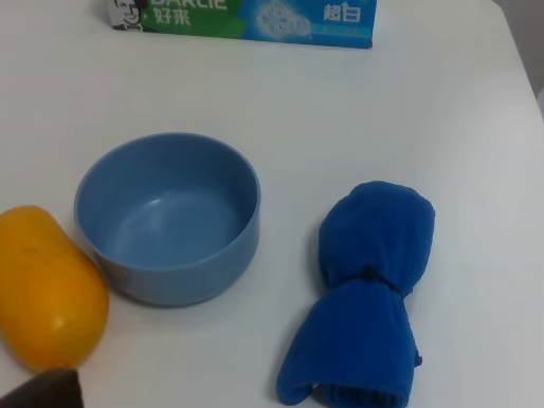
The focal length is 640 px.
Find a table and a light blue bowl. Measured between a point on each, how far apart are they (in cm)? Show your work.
Table: pixel (508, 350), depth ≈ 42.2 cm
Light blue bowl: pixel (168, 227), depth ≈ 45.7 cm
Offset across the image ≈ 24.5 cm
Depth offset = 45.7 - 42.2 = 3.5 cm
Total distance = √(offset across the image² + depth offset²) = √(24.5² + 3.5²) = 24.7 cm
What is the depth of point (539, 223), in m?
0.489
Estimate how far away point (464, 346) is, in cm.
42.1
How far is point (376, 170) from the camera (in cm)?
51.1
